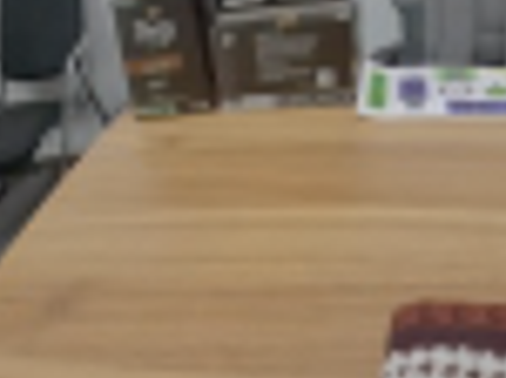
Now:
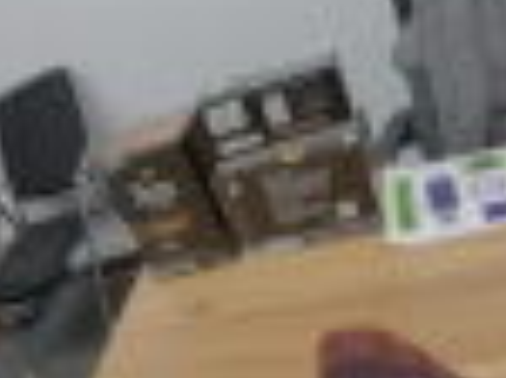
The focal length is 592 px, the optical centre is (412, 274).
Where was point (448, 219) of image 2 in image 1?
[414, 105]
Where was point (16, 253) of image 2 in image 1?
out of view
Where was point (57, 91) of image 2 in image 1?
out of view
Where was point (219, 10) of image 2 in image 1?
out of view
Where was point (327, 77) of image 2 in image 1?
out of view
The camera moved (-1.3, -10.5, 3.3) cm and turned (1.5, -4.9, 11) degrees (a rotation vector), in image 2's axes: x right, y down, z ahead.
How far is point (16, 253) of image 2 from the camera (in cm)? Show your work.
In image 1: out of view, so can't triangulate
Depth by eye ≈ 155.9 cm
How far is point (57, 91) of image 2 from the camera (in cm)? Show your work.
In image 1: out of view, so can't triangulate
Depth by eye ≈ 148.1 cm
